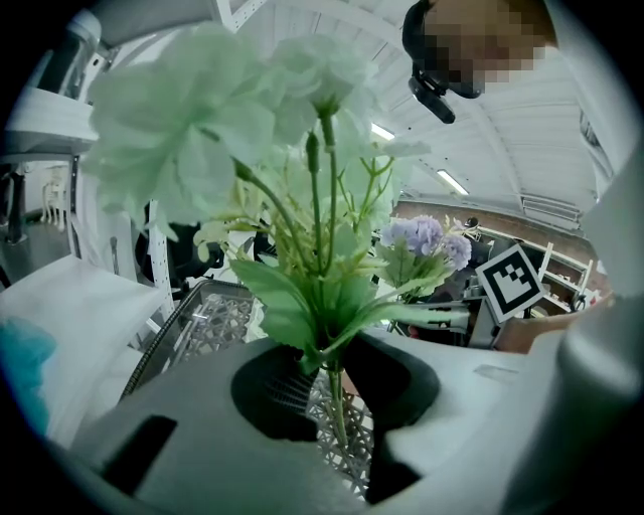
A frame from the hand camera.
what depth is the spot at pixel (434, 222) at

Depth: 18.0 centimeters.

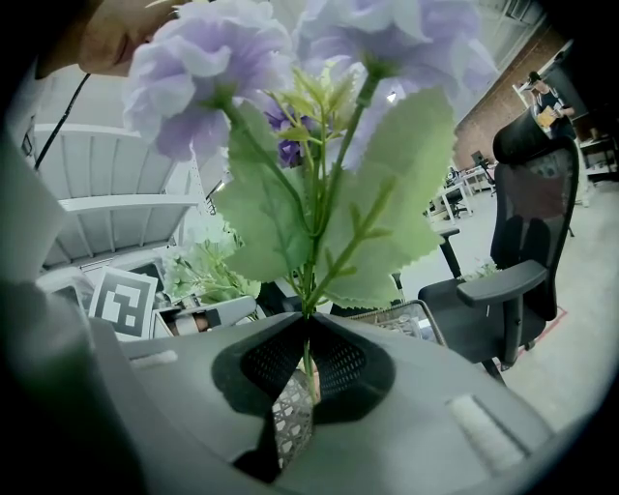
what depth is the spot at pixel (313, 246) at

Depth: 9.9 centimeters.

